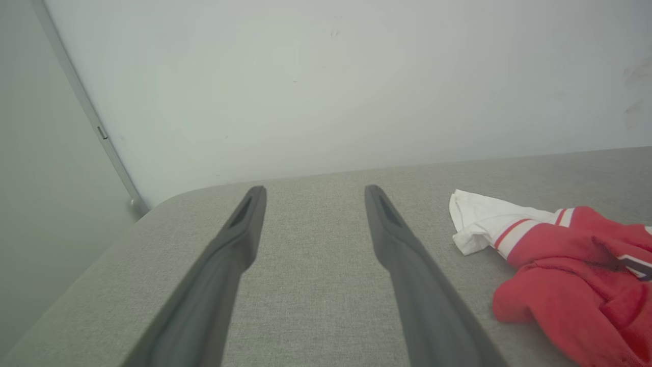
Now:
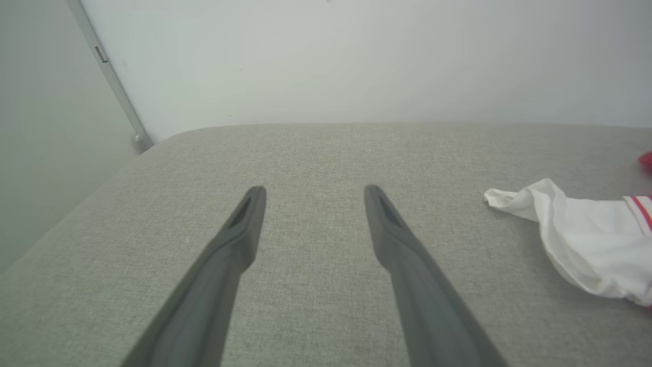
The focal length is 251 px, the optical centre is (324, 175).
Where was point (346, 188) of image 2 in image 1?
[311, 229]
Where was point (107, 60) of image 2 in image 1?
[107, 136]
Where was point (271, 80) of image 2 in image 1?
[252, 143]
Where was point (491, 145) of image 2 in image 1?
[424, 183]
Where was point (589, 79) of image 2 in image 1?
[511, 117]
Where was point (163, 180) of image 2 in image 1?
[165, 237]
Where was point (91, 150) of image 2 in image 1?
[91, 217]
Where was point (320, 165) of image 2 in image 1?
[292, 213]
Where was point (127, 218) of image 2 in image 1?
[138, 270]
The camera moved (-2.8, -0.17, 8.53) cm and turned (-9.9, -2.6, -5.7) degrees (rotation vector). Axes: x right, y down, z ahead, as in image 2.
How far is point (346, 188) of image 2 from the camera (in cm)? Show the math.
Same point in image 1: (311, 229)
Lens distortion: small
Without the rotation = (311, 229) rotated by (9.9, 2.6, 5.7) degrees = (320, 184)
Disparity in x = 320 - 346 = -26 px
Pixels from centre = 320 - 324 = -4 px
Depth = (focal length * move right - pixels from centre * move ahead) / disparity = (251 * (-2.8) - (-4) * 8.53) / (-26) = (-702.8 - (-34.12)) / (-26) = -668.68 / (-26) = 25.7 cm
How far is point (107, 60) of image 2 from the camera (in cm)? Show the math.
Same point in image 1: (107, 136)
Lens distortion: too large to triangulate
Depth by eye ≈ 58.9 cm
